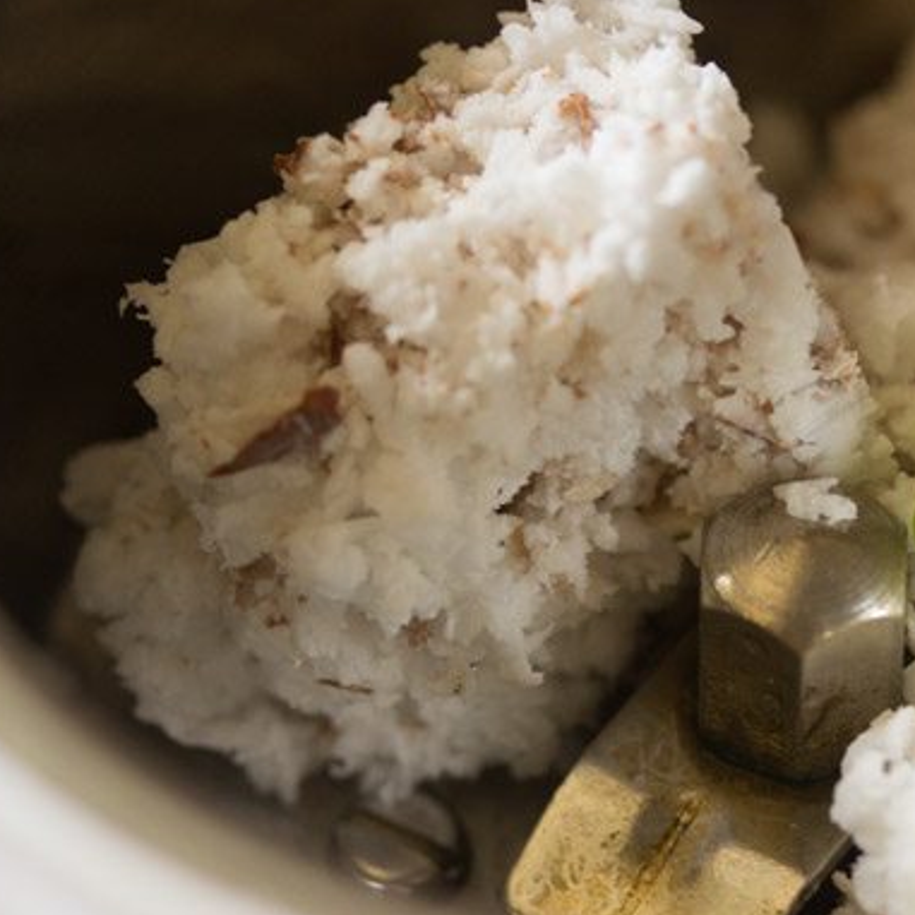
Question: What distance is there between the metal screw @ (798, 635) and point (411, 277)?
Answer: 35 millimeters

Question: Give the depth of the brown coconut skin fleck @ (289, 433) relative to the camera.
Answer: 182 millimeters

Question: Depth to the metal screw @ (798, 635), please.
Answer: 191 millimeters

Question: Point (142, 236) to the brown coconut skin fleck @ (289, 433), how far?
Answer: 32 millimeters

